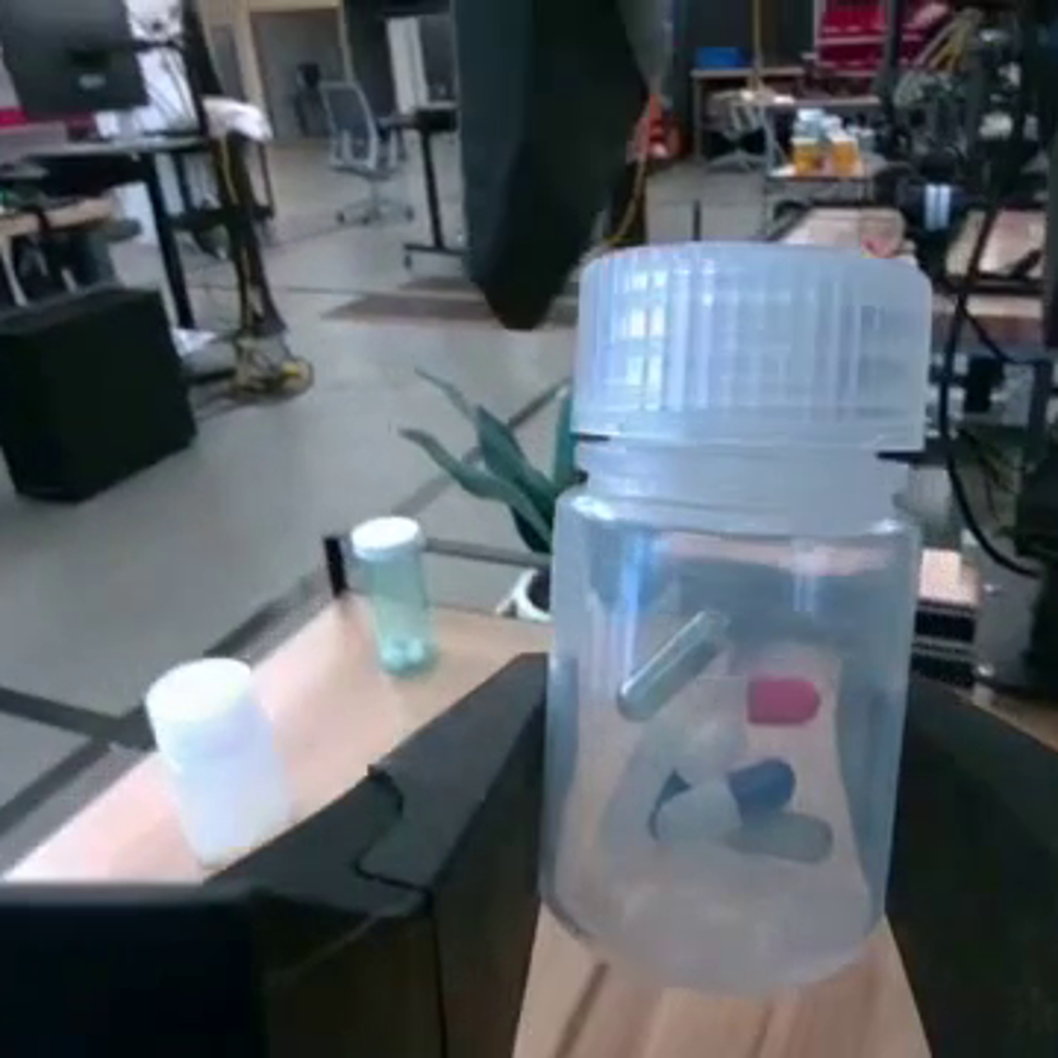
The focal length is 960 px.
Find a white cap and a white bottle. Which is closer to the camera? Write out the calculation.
White cap: pixel (753, 342), depth ≈ 8.1 cm
White bottle: pixel (210, 724), depth ≈ 29.0 cm
Compare the depths: 8.1 < 29.0
Answer: white cap
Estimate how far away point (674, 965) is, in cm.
8.6
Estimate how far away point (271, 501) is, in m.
3.04
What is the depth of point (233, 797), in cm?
29.9
